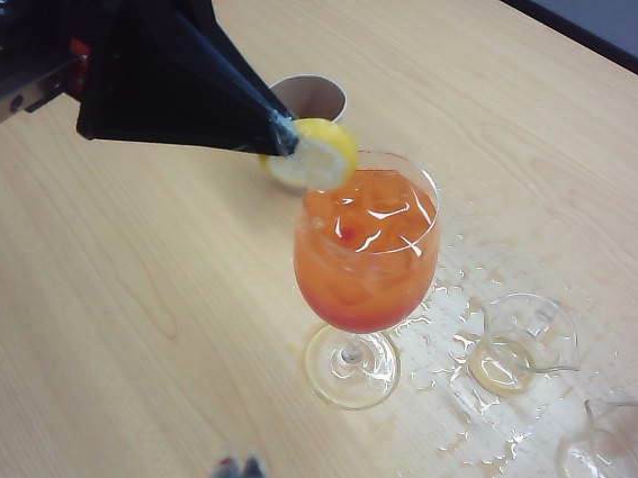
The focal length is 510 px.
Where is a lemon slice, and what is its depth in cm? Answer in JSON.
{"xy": [322, 163], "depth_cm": 22.0}
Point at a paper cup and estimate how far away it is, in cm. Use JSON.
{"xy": [309, 95], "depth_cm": 47.1}
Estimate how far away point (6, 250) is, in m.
0.49
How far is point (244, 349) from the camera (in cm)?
41.9
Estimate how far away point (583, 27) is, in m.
1.71
